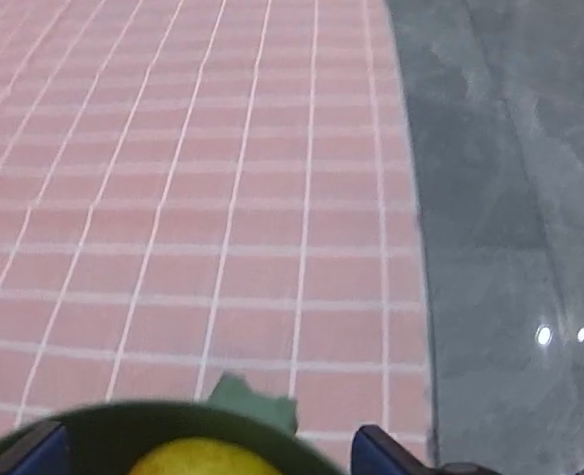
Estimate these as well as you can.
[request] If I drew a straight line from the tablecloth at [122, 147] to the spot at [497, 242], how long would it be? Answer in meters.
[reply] 0.659 metres
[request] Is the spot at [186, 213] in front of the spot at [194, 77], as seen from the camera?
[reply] yep
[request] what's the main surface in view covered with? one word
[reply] Cloth
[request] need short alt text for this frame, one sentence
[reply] A pink and white checked cloth beside a grey tiled floor, with a dark green container holding something yellow at the bottom edge.
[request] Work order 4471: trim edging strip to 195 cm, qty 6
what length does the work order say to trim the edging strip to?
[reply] The work order says to trim the edging strip to 195 cm.
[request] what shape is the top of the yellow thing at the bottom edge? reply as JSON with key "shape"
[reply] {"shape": "rounded"}
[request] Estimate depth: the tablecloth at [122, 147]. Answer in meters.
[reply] 0.447 metres
